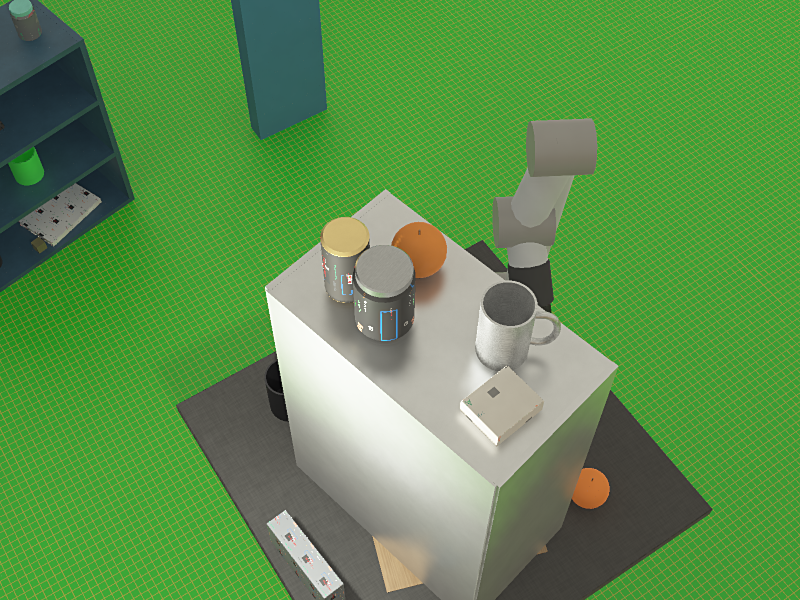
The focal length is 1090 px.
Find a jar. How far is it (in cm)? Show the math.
Pixel: (384, 292)
Edge pixels: (353, 293), (414, 293)
Size in the image = 414 − 353 = 61 px
True size ≈ 8.0 cm
Distance = focal length × true size ÷ size in the image = 1090 × 8.0 ÷ 61 = 143.0 cm
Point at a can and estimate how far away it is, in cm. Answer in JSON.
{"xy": [342, 255], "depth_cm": 143.6}
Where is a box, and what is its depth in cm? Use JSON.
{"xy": [304, 559], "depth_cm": 186.0}
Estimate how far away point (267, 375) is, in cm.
204.6
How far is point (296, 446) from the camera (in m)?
1.97
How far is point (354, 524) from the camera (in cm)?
198.9
